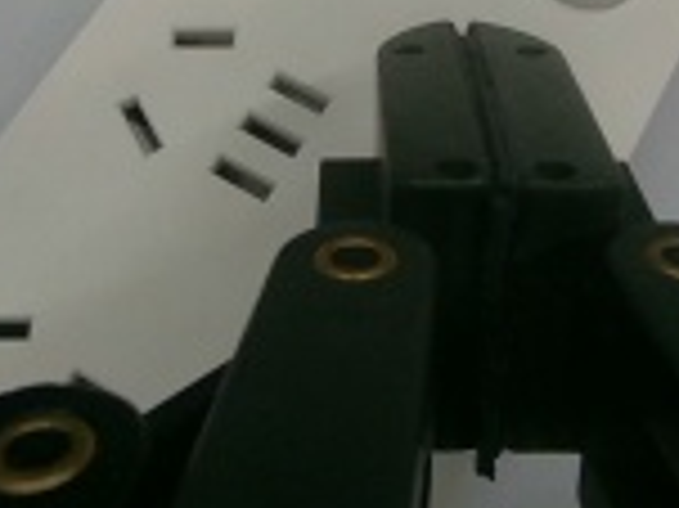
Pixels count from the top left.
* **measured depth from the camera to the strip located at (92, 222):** 5 inches
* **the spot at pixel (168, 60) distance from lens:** 5 inches
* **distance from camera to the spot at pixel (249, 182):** 5 inches
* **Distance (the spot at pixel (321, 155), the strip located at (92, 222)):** 1 inch
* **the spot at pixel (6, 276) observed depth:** 4 inches
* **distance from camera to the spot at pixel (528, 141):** 3 inches
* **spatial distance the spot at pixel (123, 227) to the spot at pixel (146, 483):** 2 inches
